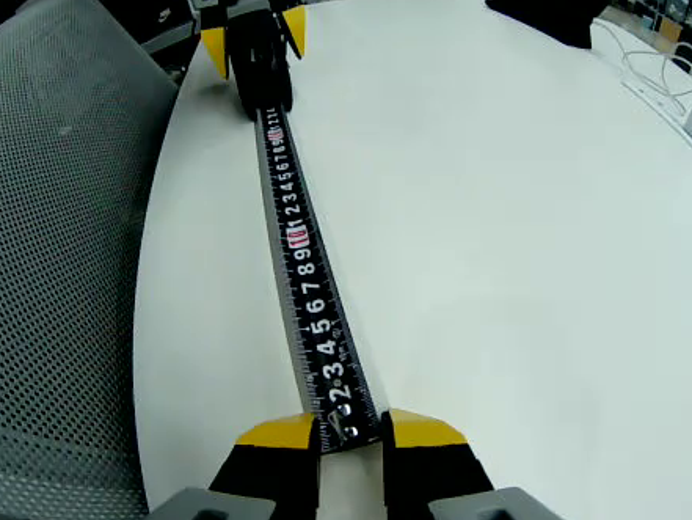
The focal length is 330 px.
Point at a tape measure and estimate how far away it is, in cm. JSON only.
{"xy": [320, 343], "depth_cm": 13.5}
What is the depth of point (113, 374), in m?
0.148
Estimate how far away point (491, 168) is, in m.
0.206
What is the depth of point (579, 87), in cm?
28.5
